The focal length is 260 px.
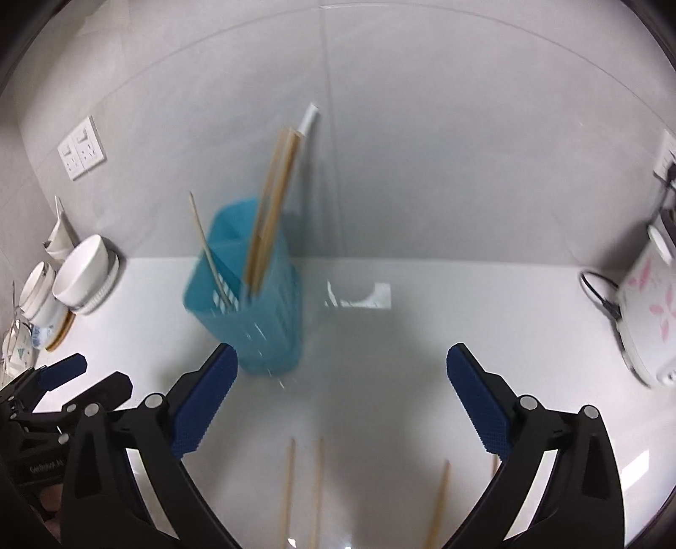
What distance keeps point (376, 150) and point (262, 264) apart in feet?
0.564

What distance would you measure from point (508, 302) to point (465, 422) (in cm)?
18.5

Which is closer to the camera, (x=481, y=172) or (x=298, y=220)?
(x=481, y=172)

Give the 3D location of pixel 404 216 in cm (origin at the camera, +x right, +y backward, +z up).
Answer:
(7.9, -32.4, 7.7)

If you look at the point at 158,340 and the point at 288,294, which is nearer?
the point at 288,294

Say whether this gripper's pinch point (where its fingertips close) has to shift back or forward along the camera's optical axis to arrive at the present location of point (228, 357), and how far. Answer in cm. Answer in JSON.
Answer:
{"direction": "back", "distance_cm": 3.1}

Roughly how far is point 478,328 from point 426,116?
26.0 centimetres

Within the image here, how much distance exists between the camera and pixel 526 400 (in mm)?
64

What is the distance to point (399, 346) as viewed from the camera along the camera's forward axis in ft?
0.969

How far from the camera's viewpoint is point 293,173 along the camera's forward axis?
294 mm

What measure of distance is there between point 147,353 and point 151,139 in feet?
1.032

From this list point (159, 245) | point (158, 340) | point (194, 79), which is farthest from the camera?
point (159, 245)

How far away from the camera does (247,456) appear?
0.709 ft

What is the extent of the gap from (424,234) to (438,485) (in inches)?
12.18

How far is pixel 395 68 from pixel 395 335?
11.68 inches

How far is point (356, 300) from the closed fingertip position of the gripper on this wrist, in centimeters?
21.6

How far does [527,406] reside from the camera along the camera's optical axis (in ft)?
0.203

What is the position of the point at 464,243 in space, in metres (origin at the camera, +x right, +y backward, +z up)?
(0.172, -0.343, 0.047)

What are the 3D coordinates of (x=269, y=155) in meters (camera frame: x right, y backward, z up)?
(-0.087, -0.276, 0.142)

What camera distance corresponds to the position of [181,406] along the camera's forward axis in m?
0.063

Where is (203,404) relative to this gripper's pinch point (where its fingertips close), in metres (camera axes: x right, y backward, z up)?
(-0.051, 0.055, -0.009)

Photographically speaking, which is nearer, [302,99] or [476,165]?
[302,99]

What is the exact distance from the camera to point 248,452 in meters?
0.219

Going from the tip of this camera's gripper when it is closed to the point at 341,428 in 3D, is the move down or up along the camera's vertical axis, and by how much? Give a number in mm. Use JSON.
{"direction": "down", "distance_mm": 122}

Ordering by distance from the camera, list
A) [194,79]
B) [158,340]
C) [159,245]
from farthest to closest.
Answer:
[159,245], [158,340], [194,79]

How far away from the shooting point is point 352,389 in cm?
26.5

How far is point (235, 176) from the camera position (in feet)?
0.983
